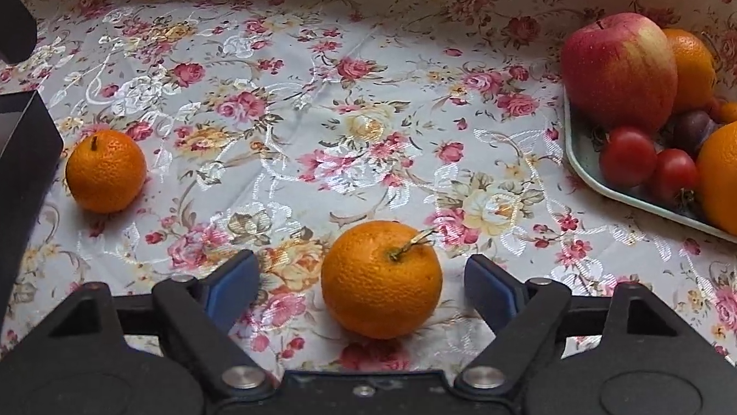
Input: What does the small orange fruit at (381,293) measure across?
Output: 4.1cm
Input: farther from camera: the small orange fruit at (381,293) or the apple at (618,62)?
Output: The apple
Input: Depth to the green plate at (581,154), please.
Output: 21.4cm
